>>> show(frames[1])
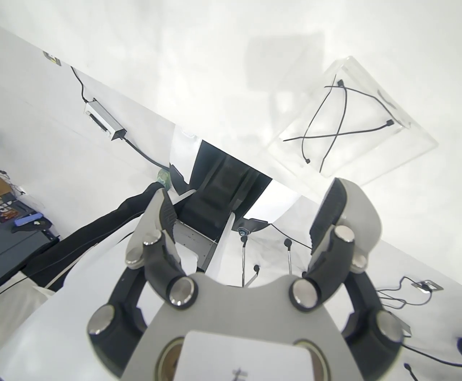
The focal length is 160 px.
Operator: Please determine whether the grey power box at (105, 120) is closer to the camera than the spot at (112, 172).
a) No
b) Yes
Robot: b
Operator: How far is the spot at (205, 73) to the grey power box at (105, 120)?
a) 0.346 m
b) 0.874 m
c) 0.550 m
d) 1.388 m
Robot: d
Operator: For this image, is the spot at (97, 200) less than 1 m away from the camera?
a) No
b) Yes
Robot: a
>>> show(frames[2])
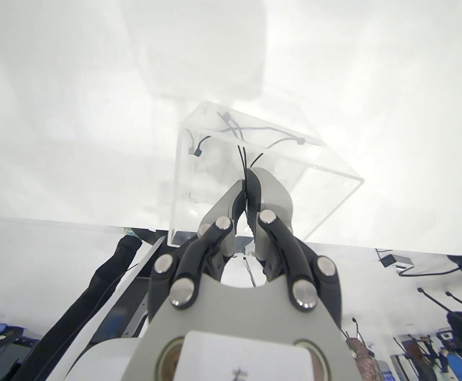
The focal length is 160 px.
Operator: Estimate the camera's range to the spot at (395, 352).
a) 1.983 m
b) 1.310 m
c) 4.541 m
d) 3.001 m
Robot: d
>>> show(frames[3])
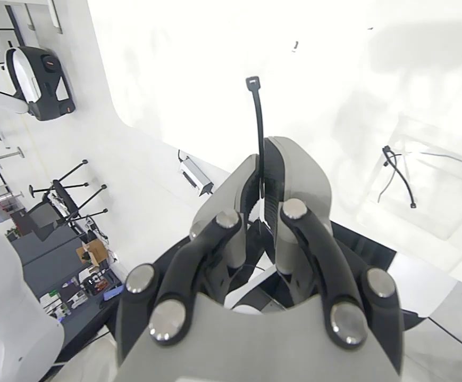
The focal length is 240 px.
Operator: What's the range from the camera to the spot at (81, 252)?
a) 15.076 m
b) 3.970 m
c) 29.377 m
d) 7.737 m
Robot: b
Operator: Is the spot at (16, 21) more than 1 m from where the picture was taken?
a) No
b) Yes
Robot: b
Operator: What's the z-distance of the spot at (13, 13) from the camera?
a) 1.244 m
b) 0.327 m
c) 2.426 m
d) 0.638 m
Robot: c
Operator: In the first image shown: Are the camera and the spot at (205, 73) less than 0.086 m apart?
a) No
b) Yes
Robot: a
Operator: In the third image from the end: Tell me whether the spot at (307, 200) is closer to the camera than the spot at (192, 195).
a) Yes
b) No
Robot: b
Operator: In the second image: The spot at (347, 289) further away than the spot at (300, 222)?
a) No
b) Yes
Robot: b
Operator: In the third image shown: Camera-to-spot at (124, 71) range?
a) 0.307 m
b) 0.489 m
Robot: b
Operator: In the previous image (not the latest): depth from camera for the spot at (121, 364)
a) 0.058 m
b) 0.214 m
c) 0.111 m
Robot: b
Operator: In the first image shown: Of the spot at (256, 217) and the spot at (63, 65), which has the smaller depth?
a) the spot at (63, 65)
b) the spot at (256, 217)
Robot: b
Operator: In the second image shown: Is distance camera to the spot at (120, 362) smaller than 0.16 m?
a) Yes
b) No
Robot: b
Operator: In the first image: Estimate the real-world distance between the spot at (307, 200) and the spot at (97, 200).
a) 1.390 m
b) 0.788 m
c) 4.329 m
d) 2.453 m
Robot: d
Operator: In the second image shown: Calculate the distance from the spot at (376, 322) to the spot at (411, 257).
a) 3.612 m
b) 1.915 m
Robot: b
